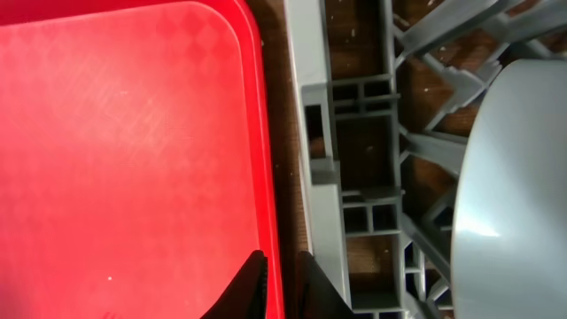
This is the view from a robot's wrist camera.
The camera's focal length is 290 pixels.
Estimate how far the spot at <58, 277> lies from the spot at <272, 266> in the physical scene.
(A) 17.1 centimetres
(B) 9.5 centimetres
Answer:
(A)
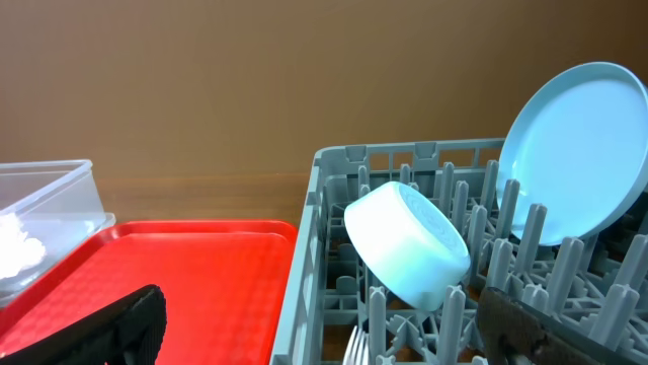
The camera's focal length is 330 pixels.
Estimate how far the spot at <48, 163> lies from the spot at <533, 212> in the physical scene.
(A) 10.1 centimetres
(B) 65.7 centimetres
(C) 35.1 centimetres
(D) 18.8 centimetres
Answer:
(B)
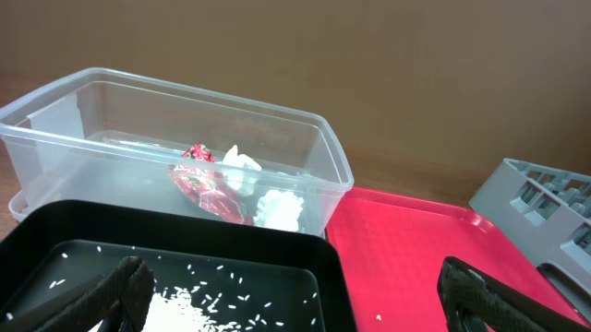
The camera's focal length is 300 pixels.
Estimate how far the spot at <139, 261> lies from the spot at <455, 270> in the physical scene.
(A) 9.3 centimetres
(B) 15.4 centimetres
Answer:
(A)
